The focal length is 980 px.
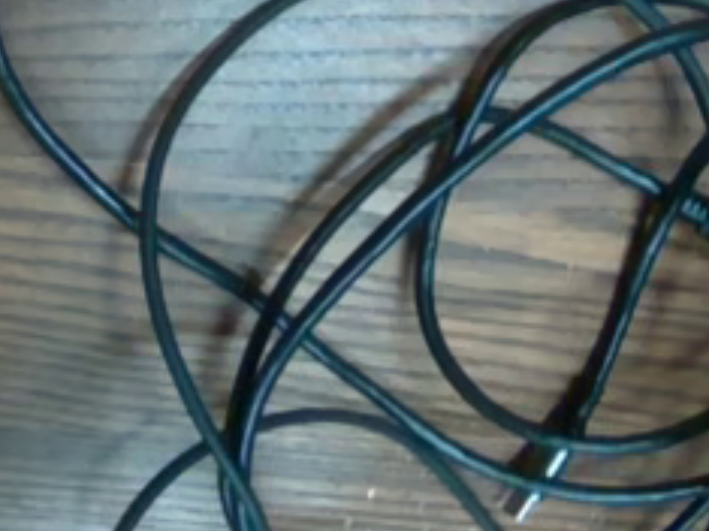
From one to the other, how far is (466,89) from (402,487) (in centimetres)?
11.1

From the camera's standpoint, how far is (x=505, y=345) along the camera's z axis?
0.931 feet

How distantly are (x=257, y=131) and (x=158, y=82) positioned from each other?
0.093 ft

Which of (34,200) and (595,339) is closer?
(34,200)

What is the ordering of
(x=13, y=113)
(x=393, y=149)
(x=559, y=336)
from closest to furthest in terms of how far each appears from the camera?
(x=13, y=113), (x=393, y=149), (x=559, y=336)

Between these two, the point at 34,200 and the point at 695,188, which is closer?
the point at 34,200

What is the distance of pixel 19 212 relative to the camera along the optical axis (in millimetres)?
241

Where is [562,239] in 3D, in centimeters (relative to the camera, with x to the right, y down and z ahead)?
(5.3, -0.6, 28.2)

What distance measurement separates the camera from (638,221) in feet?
0.94

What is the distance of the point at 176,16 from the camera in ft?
0.79

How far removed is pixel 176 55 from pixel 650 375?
0.523 feet

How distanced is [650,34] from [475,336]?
0.09 metres

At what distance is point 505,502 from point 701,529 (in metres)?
0.06

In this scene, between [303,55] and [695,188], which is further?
[695,188]

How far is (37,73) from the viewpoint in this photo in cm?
23.6

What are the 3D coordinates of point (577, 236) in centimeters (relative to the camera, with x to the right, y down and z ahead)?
(5.7, -0.7, 28.3)

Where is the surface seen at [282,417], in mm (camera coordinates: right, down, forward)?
(-20, 42, 270)

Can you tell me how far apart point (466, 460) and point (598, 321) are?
53 millimetres

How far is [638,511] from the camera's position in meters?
0.31

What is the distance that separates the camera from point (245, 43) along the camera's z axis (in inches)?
9.77

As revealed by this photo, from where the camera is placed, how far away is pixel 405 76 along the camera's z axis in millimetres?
261

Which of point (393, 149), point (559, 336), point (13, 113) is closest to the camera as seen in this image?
point (13, 113)

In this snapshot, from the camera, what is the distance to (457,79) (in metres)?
0.27
